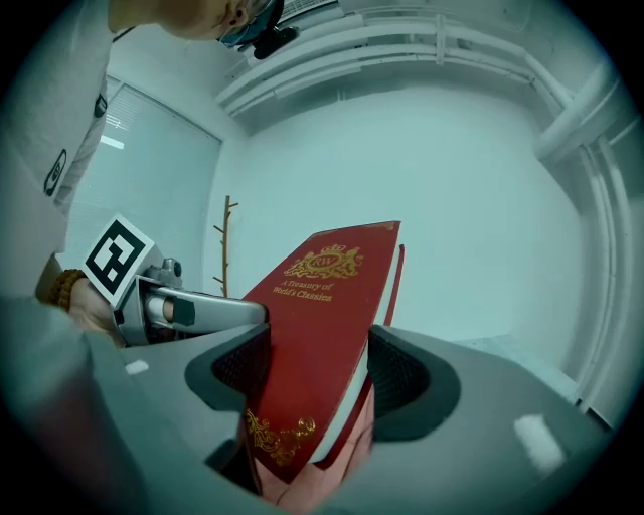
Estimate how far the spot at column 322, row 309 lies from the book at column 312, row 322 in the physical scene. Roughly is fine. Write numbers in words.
Twelve millimetres.
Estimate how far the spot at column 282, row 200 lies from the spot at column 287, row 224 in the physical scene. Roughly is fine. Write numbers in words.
Two hundred ten millimetres.
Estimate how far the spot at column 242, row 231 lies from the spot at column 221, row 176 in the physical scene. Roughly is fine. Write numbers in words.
Five hundred sixty-eight millimetres.
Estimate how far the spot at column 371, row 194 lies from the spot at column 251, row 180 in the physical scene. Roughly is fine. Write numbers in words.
One thousand ninety-nine millimetres.
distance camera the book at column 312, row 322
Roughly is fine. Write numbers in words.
One hundred millimetres.
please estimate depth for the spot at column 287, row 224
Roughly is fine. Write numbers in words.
One thousand one hundred two millimetres.
